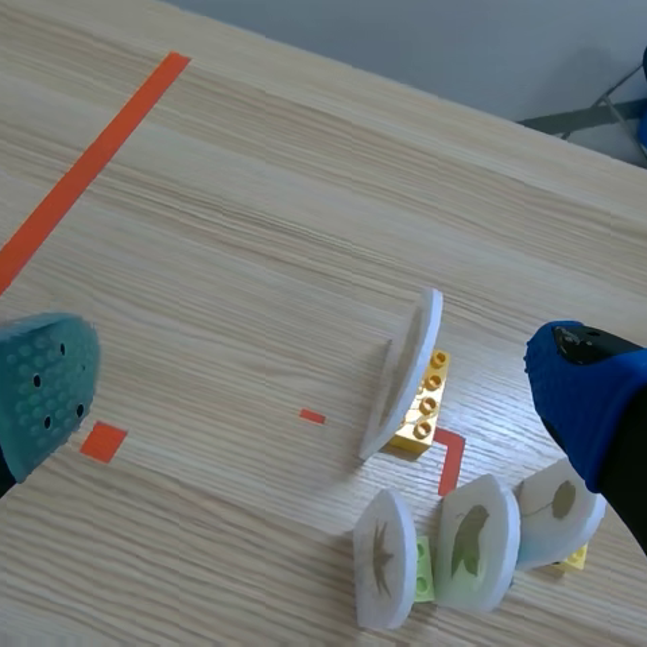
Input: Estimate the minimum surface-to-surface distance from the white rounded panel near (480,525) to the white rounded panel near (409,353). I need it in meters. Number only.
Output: 0.048
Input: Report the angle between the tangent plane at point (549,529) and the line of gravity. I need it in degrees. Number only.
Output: 17
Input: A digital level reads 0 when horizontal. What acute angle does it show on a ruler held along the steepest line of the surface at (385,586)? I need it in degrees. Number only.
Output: 85
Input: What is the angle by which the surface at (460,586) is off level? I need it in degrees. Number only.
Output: 87
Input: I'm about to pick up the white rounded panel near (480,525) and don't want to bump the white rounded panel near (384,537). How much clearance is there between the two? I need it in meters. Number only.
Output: 0.034
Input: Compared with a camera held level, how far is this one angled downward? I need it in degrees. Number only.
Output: 62
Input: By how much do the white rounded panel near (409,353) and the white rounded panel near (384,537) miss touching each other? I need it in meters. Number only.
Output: 0.029
